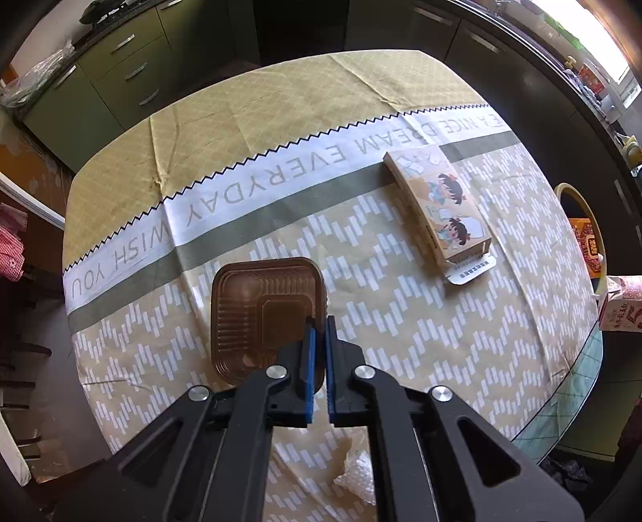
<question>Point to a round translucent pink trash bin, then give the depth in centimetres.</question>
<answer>I'd need a view that shows the round translucent pink trash bin, and this one doesn't.</answer>
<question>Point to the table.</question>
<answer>(401, 341)</answer>
